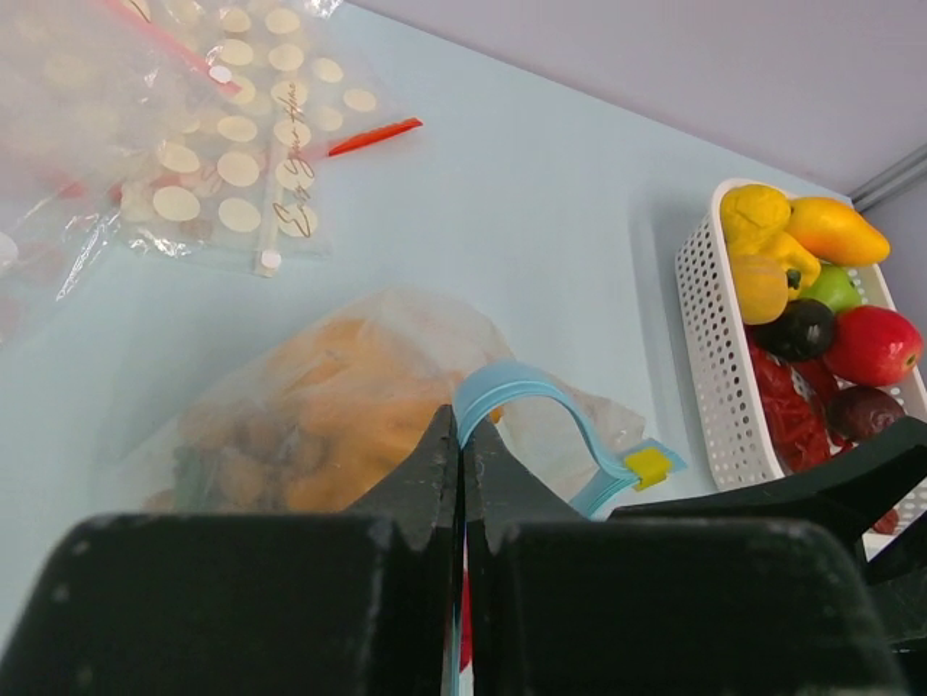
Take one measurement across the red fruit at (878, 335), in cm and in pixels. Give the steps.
True size ≈ 7.6 cm
Edge pixels: (862, 384), (888, 309)
Apparent size = sqrt((888 - 862)^2 + (384 - 309)^2) = 79 px
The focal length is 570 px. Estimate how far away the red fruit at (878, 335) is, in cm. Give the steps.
Depth = focal length * true size / apparent size = 570 * 7.6 / 79 = 54.8 cm
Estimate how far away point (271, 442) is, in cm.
31.0
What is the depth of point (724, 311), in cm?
49.2
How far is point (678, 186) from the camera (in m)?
0.67
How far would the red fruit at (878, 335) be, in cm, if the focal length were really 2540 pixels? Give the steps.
Depth = focal length * true size / apparent size = 2540 * 7.6 / 79 = 244.4 cm
